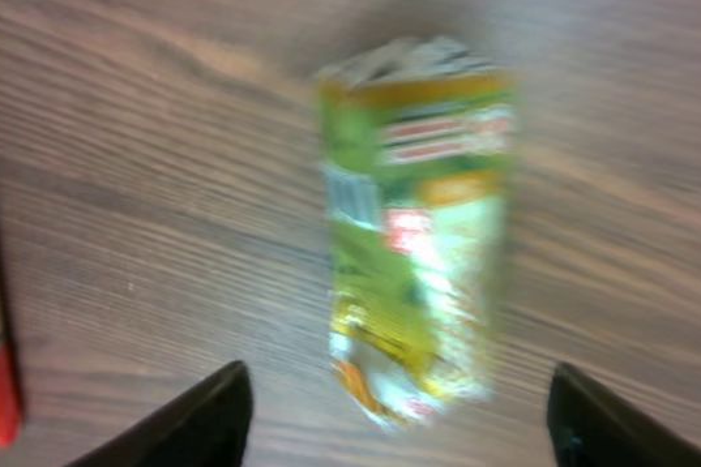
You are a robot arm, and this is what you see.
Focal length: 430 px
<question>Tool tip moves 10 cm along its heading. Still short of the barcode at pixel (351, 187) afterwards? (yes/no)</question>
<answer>no</answer>
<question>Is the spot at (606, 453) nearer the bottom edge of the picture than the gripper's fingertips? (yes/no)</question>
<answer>yes</answer>
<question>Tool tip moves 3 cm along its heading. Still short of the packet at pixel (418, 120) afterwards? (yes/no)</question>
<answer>yes</answer>
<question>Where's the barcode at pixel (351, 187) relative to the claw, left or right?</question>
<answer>left</answer>
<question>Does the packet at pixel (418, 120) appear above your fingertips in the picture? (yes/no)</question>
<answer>yes</answer>
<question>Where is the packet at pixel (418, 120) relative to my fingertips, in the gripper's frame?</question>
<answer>0.5 cm to the right; 5.0 cm up; 4.6 cm forward</answer>
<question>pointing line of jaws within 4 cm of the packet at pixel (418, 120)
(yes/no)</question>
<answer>no</answer>
